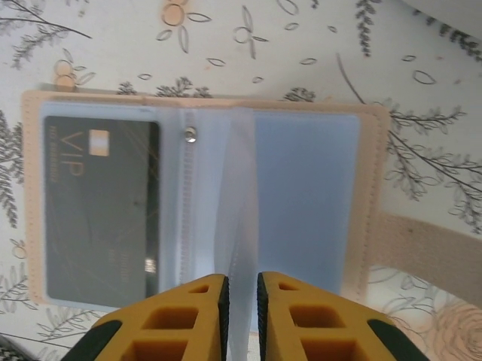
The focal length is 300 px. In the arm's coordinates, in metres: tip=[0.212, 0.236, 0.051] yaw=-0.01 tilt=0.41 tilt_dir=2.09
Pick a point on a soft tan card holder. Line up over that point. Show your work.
Soft tan card holder: pixel (301, 188)
Where the gripper would land: (259, 251)
Gap right in the image ≈ 0.017 m
Gap up in the image ≈ 0.028 m
Image right, in the arm's axes = (cos(yaw), sin(yaw)) = (cos(-0.01), sin(-0.01)) = (1.000, -0.010)
Image up, in the arm's axes = (-sin(yaw), cos(yaw)) = (0.010, 1.000)
Move = gap right · image right + gap up · image up = 0.017 · (1.000, -0.010) + 0.028 · (0.010, 1.000) = (0.017, 0.028) m
New position = tip + move = (0.212, 0.236) + (0.017, 0.028) = (0.229, 0.264) m
Distance to move = √(0.017² + 0.028²) = 0.033 m
Lined up before the move (within 0.02 m)? 0.033 ≥ 0.02, so no
